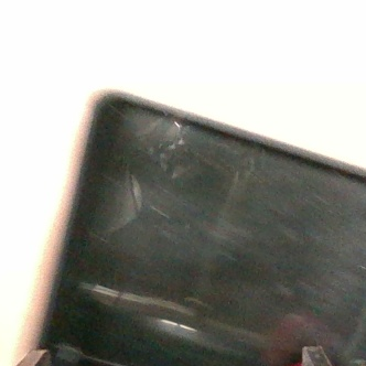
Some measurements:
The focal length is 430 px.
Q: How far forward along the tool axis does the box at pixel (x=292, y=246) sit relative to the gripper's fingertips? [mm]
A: about 166 mm
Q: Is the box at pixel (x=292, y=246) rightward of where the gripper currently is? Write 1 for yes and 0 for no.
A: 1
